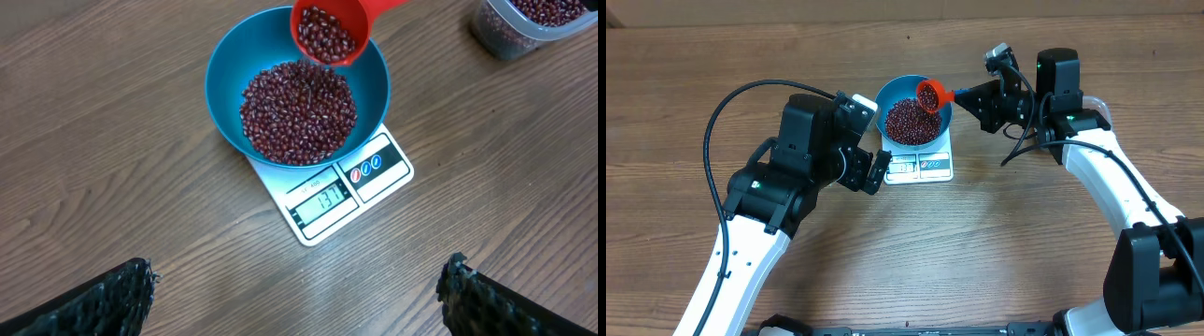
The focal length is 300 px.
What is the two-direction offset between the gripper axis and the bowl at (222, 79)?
76 mm left, 20 mm up
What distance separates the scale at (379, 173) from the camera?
340 mm
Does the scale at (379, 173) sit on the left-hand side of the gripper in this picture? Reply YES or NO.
NO
